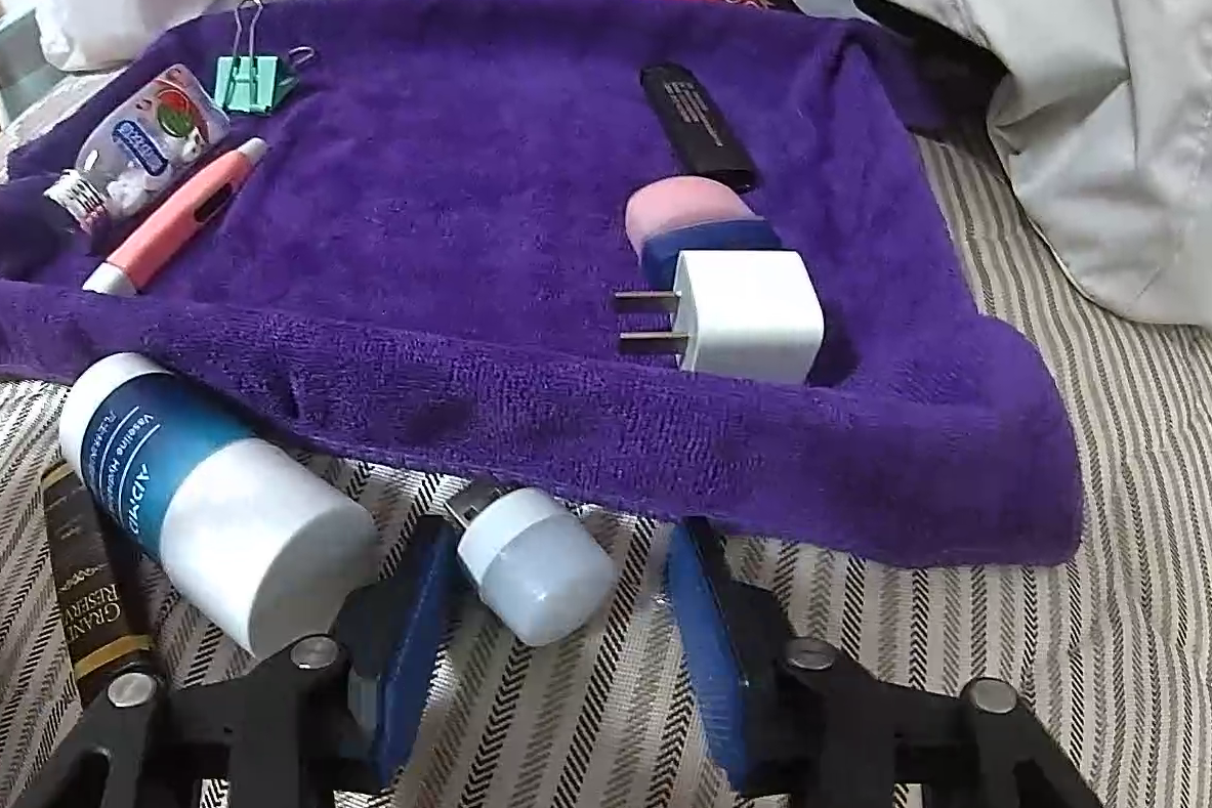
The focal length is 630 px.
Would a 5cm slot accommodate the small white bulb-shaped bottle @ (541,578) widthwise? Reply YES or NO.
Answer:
YES.
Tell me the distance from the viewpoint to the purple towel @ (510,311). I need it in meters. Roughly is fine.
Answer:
About 0.16m.
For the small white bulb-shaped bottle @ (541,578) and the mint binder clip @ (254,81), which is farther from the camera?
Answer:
The mint binder clip.
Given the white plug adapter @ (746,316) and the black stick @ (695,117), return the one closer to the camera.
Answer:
The white plug adapter.
